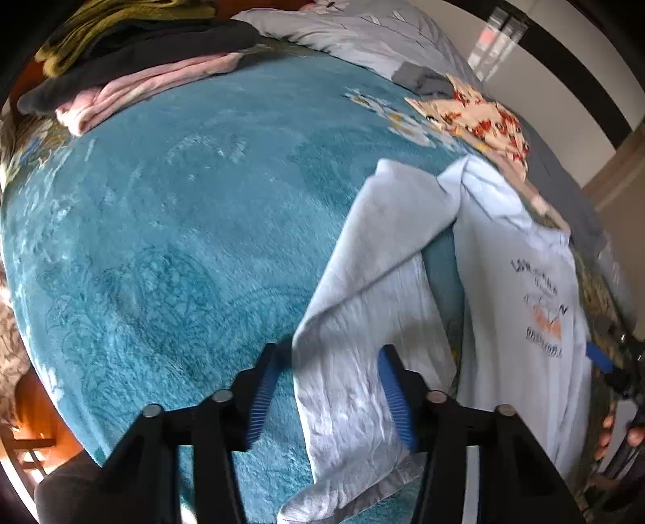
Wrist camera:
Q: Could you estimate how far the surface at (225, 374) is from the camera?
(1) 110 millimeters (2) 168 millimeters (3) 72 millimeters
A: (1)
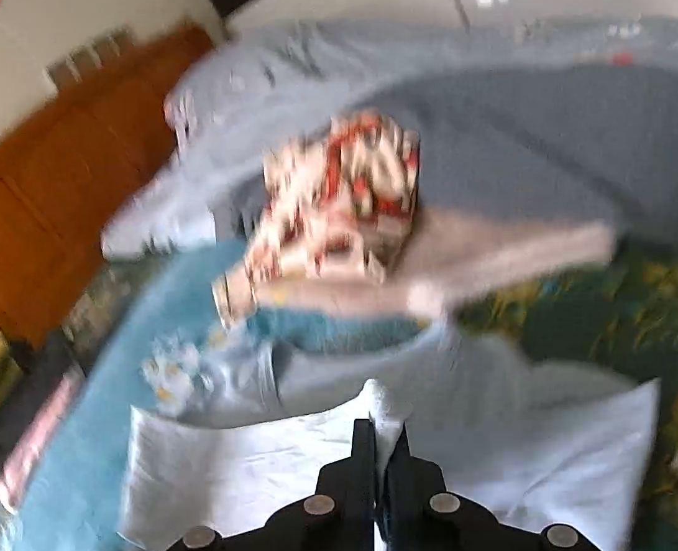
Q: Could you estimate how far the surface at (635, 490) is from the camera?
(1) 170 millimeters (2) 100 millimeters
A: (2)
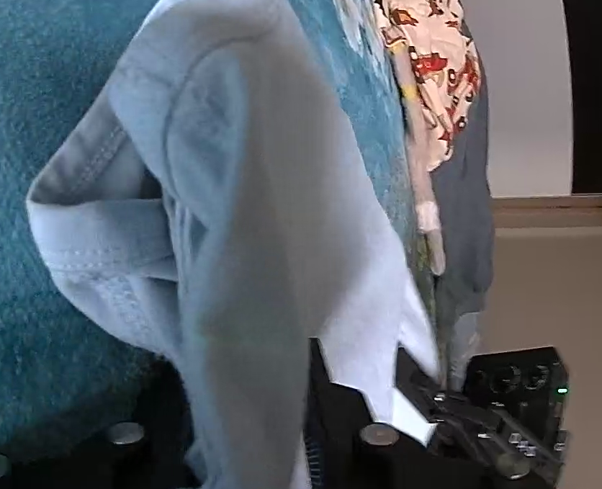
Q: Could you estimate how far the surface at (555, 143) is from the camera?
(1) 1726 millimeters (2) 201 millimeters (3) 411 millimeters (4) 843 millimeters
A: (1)
